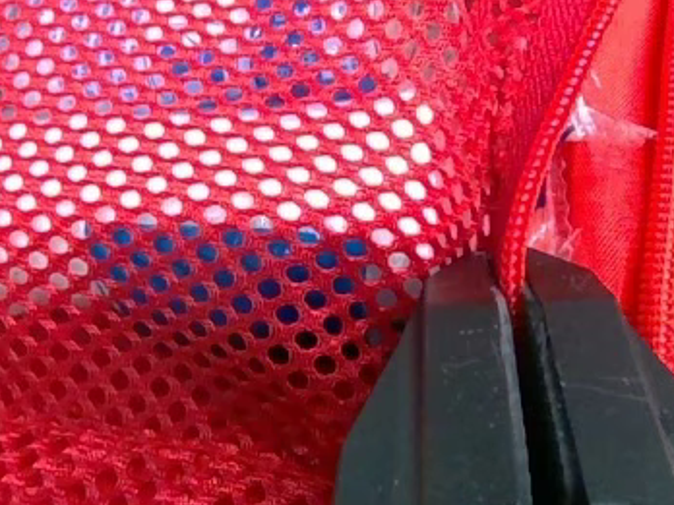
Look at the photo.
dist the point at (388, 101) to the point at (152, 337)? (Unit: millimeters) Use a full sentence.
In the real scene, the point at (388, 101) and the point at (152, 337) are separated by 43mm, point to point.
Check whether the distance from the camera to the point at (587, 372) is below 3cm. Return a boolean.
False
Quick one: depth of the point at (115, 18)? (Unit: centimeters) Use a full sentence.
In this image, the depth of the point at (115, 18) is roughly 11.8cm.
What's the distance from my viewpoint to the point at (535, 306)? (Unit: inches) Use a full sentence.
Seen from the camera, the point at (535, 306) lies at a depth of 2.9in.
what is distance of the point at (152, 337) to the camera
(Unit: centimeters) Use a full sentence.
The estimated depth of the point at (152, 337) from the camera is 10.1cm.
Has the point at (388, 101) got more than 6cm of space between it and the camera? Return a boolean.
True
